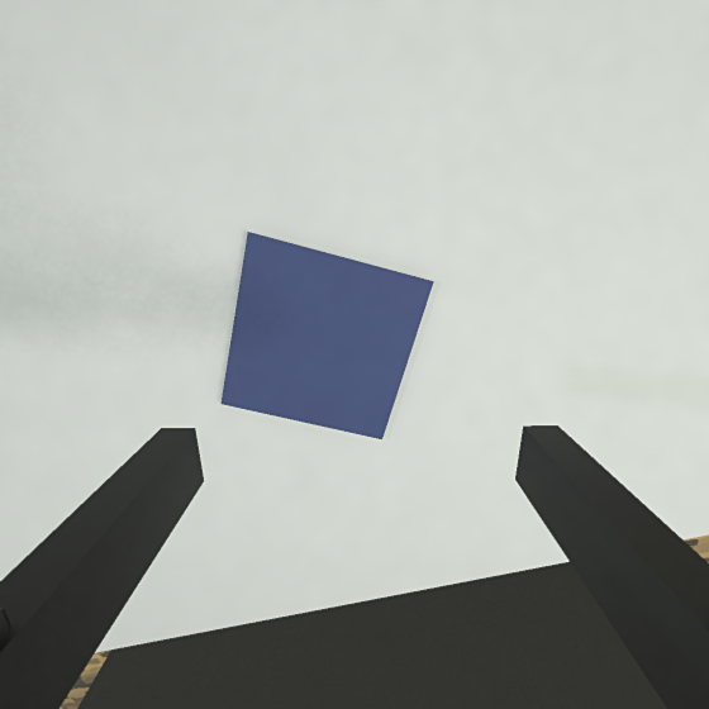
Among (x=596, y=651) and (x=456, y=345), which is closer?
(x=456, y=345)

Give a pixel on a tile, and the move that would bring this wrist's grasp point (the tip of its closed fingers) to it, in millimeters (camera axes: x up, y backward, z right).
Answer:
[320,337], offset (36, -93, -19)

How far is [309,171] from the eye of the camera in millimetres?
166

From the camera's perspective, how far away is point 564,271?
0.596ft

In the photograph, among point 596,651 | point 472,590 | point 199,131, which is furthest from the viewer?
point 472,590

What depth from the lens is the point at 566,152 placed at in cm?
16.4

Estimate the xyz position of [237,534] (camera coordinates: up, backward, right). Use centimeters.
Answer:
(-11.9, -23.3, -7.7)

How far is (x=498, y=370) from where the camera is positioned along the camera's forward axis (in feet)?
0.652

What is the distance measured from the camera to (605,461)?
21.9 centimetres

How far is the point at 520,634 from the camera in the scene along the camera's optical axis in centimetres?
48.5

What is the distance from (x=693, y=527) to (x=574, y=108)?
0.891 ft

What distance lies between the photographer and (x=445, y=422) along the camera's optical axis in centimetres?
20.9

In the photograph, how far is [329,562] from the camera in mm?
242

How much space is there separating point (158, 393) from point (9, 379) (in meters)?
0.081

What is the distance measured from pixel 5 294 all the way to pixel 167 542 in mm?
174

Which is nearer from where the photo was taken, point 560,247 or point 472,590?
point 560,247

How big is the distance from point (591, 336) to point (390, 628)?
55.0cm

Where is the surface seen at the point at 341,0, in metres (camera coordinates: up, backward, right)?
(0.146, -0.146, -0.005)
